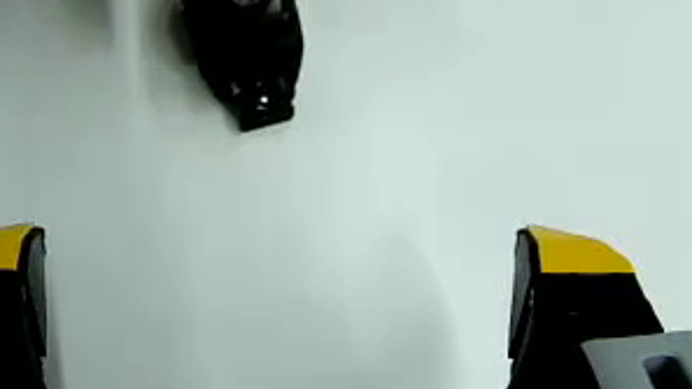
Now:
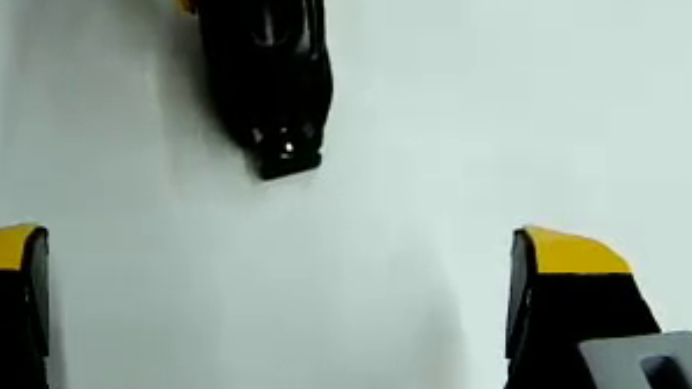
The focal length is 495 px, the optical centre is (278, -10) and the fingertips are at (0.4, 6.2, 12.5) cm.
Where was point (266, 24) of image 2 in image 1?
out of view
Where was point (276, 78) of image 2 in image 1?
[251, 33]
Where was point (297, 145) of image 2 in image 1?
[271, 98]
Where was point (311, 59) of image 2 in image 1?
[282, 18]
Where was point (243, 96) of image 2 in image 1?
[221, 51]
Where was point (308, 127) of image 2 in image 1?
[281, 81]
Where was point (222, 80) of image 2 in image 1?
[202, 38]
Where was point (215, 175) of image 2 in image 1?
[198, 145]
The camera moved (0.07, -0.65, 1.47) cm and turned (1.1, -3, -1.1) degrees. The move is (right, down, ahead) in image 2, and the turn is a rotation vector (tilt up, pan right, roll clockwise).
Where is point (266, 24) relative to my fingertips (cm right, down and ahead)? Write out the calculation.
Same point in image 1: out of view, so can't triangulate
Depth by eye: about 16.2 cm
Right of the camera = (x - centre x) * depth / focal length = (266 - 278) * 16.2 / 495 = -0.4 cm
Down from the camera = (y - centre y) * depth / focal length = (24 - (-10)) * 16.2 / 495 = 1.1 cm
From the fingertips = (right, down, depth) - fingertips = (-0.4, 1.1, 16.2) - (0.4, 6.2, 12.5) = (-0.8, -5.1, 3.7) cm
Would the fingertips close on that exact spot? no
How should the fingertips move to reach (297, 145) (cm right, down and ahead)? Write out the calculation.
Same point in image 1: (271, 98)
Lens distortion: too large to triangulate
Depth by eye: about 17.8 cm
Right of the camera: about 0.7 cm
Down from the camera: about 5.8 cm
From the fingertips = (right, down, depth) - fingertips = (0.7, 5.8, 17.8) - (0.4, 6.2, 12.5) = (0.3, -0.4, 5.3) cm
Would the fingertips close on that exact spot? no
